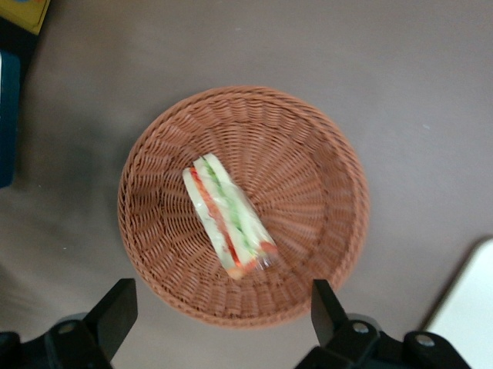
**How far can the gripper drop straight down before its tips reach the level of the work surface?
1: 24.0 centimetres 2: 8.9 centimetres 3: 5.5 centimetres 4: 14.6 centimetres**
1

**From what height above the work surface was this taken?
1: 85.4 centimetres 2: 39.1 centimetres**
2

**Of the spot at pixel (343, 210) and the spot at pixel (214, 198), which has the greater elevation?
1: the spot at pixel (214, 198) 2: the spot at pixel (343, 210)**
1

